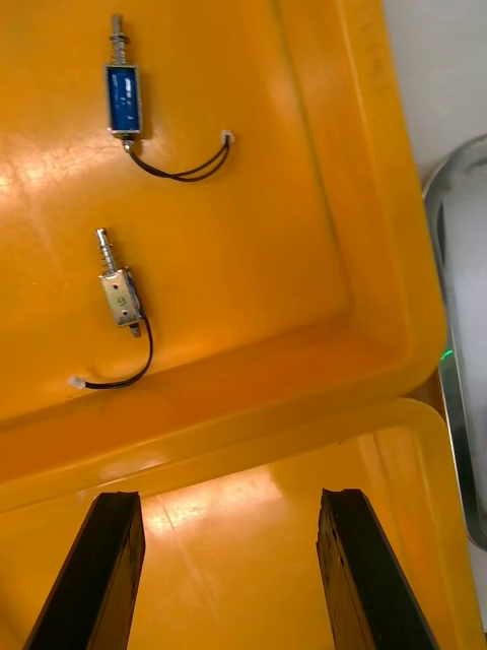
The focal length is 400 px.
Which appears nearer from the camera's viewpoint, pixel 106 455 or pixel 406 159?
pixel 406 159

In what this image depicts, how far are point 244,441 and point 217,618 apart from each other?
0.687 feet

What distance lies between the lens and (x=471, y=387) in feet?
0.802

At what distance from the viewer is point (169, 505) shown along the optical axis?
0.882ft

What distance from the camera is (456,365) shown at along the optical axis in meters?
0.237

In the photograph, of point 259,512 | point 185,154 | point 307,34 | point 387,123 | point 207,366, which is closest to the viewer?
point 387,123

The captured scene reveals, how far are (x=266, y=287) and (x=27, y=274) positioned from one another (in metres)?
0.135

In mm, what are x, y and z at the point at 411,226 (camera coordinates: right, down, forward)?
(69, -34, 154)

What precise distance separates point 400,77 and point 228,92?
0.088 m

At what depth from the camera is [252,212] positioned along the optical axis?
21.6 centimetres

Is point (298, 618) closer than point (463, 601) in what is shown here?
No

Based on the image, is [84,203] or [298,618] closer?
[84,203]

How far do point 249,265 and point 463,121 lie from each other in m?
0.135

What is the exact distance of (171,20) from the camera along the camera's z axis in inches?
7.49

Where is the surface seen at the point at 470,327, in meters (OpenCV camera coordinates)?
(0.140, 0.007, 0.234)

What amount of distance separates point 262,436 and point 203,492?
0.113 m

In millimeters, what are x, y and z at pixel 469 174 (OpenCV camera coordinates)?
(112, -67, 188)

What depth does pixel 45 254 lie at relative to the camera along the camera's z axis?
22.0 centimetres

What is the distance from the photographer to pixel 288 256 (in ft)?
0.733

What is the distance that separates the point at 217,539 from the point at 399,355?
7.64 inches

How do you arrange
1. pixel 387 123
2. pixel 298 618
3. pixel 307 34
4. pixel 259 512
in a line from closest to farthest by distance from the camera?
pixel 387 123
pixel 307 34
pixel 259 512
pixel 298 618

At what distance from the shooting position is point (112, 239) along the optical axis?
0.219 metres

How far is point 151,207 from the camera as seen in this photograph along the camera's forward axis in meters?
0.214
